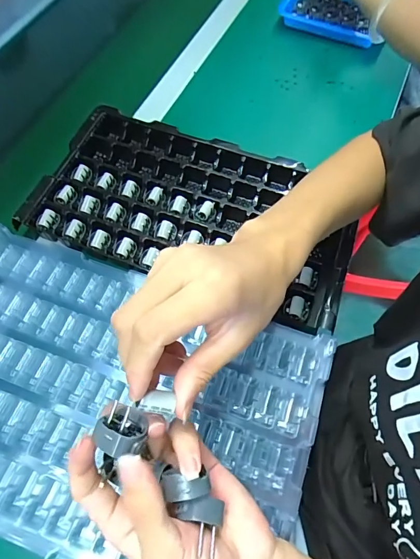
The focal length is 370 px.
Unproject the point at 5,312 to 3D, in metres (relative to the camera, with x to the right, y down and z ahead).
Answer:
(-0.199, 0.032, 0.363)

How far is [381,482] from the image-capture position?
0.31 m

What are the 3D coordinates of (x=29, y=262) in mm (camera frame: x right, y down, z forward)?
(-185, -17, 382)

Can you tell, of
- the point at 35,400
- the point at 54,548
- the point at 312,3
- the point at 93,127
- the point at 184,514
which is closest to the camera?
the point at 184,514

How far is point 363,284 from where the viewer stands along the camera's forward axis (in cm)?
103.5

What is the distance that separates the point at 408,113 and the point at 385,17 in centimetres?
23.8

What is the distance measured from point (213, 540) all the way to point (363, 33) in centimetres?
69.5

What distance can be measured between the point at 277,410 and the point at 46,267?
26.3 cm

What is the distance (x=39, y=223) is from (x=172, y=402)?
307 mm

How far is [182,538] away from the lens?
0.640 ft

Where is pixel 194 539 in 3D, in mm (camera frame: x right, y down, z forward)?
(-8, 138, 198)

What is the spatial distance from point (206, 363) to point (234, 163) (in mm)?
327

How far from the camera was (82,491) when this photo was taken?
0.21 meters

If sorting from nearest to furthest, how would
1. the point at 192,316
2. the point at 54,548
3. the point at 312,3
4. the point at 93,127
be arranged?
the point at 192,316
the point at 54,548
the point at 93,127
the point at 312,3

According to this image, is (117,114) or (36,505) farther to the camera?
(117,114)

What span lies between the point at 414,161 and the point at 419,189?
0.02 meters

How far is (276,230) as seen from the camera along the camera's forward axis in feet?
0.87

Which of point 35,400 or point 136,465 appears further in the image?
point 35,400

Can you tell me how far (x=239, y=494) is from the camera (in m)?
0.23

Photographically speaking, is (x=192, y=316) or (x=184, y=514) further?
(x=184, y=514)

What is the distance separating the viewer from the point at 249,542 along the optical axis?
21.6cm

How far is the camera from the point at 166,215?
16.83 inches

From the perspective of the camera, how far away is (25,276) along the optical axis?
1.253ft
